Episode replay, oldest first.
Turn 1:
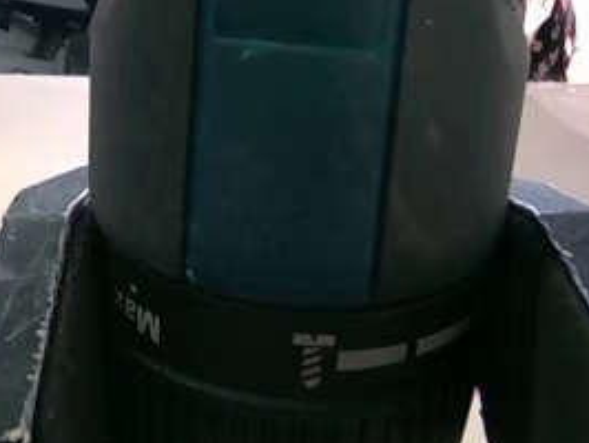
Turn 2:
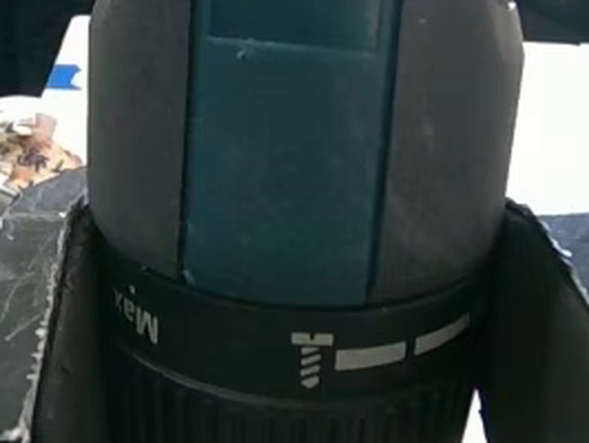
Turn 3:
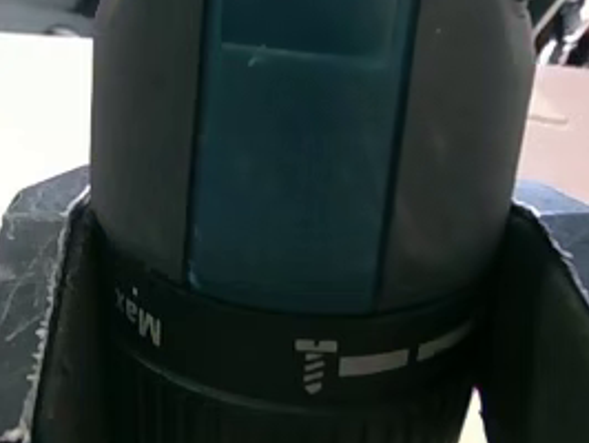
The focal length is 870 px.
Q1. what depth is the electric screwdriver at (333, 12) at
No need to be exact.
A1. 60 millimetres

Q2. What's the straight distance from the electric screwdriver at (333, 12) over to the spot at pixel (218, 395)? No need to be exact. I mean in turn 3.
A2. 33 millimetres

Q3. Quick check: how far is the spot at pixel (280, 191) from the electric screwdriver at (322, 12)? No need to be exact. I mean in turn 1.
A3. 14 millimetres

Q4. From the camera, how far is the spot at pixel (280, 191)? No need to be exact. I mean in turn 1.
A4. 66 millimetres

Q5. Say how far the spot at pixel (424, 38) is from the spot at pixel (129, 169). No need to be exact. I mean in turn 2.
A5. 26 millimetres

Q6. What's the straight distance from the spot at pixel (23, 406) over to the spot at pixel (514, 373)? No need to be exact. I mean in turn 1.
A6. 43 millimetres

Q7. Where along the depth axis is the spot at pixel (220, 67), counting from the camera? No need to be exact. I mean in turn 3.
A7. 62 millimetres

